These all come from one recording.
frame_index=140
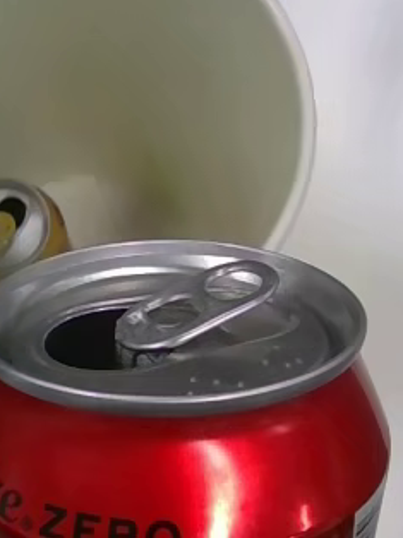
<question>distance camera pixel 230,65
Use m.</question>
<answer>0.339 m</answer>
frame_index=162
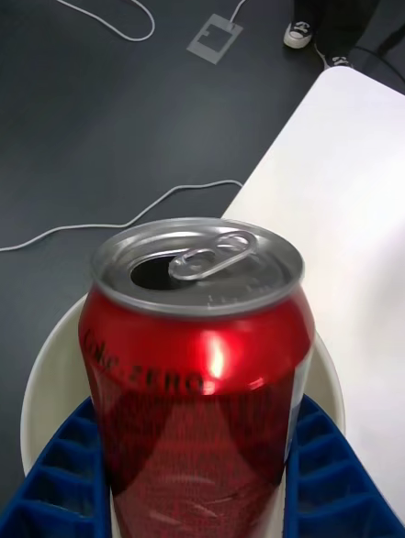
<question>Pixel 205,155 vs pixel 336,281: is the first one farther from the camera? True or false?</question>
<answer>true</answer>
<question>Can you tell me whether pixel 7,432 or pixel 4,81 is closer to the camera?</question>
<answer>pixel 7,432</answer>
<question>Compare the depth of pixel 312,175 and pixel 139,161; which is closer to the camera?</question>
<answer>pixel 312,175</answer>
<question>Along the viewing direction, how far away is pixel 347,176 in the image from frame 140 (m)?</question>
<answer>0.547 m</answer>
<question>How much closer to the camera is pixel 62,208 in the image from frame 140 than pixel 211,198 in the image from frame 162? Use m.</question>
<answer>0.922 m</answer>
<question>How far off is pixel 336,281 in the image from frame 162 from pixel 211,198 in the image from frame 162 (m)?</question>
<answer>0.960 m</answer>
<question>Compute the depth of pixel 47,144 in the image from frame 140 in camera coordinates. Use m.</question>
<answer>0.458 m</answer>
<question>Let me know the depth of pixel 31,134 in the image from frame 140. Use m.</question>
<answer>0.444 m</answer>
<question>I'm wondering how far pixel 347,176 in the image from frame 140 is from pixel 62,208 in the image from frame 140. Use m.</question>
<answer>0.224 m</answer>
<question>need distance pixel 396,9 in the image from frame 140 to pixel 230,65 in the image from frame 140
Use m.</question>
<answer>0.327 m</answer>
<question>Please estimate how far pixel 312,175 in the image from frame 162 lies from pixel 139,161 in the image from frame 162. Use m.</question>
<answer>1.034 m</answer>
